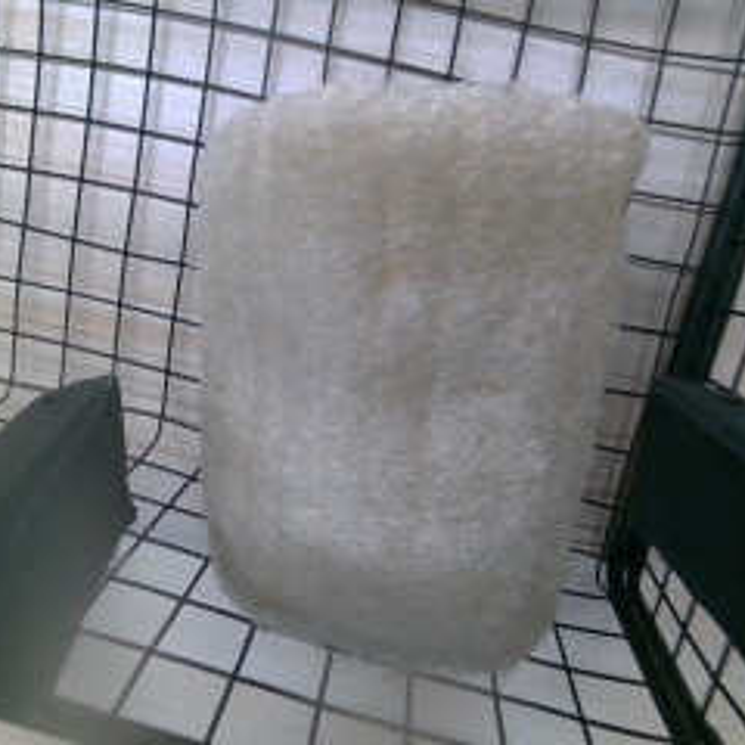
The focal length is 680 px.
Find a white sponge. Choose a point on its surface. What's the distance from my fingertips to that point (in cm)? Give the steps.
Where the fingertips would meet: pixel (372, 411), depth ≈ 11.2 cm
White sponge: pixel (414, 206), depth ≈ 8.0 cm
Ahead = object depth − fingertip depth = 8.0 − 11.2 = -3.2 cm
Right of the fingertips ≈ 0.3 cm
Down from the fingertips ≈ -2.6 cm
Distance = √(ahead² + right² + down²) = √((-3.2)² + 0.3² + (-2.6)²) = 4.1 cm
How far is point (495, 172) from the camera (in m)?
0.080
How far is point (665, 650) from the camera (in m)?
0.122
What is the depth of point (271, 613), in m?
0.098
